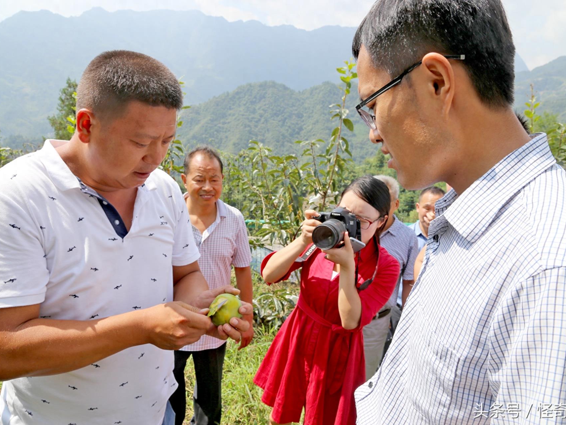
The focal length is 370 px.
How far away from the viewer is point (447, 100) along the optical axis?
3.07ft

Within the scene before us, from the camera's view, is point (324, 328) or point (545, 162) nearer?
point (545, 162)

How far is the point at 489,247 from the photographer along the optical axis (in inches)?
33.9

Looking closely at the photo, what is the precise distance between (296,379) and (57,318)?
1.42m

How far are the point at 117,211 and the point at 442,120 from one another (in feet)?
4.09

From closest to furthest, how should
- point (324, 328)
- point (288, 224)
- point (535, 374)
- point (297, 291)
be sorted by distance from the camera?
point (535, 374), point (324, 328), point (288, 224), point (297, 291)

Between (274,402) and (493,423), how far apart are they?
1.76 meters

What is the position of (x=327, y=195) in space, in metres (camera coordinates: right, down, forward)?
(0.49, -0.19, 4.04)

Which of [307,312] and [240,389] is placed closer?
[307,312]

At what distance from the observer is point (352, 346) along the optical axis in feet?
7.30

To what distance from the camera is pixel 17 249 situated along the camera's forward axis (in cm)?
119

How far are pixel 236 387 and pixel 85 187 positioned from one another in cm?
269

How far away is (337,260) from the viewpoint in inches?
80.1

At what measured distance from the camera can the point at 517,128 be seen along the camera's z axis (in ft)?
3.16

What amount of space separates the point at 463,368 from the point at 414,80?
2.43 ft

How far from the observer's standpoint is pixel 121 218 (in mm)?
1492

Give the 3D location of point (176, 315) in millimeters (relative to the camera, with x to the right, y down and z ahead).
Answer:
(-363, 354, 1265)

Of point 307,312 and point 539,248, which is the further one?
point 307,312

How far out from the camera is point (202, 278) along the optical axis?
1.86 m

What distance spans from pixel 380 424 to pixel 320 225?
102 centimetres

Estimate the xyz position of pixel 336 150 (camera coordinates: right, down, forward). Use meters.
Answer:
(0.56, -0.65, 3.84)

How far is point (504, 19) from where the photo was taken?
3.20 ft

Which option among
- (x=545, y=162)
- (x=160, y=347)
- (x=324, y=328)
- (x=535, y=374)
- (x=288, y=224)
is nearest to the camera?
(x=535, y=374)
